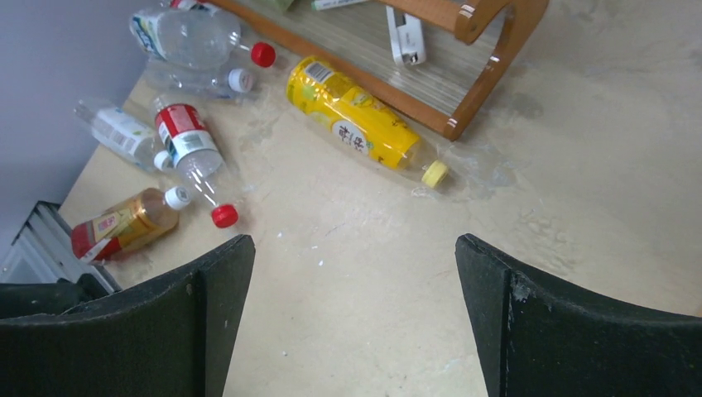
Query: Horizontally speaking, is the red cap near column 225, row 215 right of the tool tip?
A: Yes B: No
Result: B: No
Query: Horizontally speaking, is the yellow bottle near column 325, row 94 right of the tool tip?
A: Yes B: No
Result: B: No
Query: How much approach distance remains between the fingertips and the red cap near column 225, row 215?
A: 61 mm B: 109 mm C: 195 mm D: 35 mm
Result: C: 195 mm
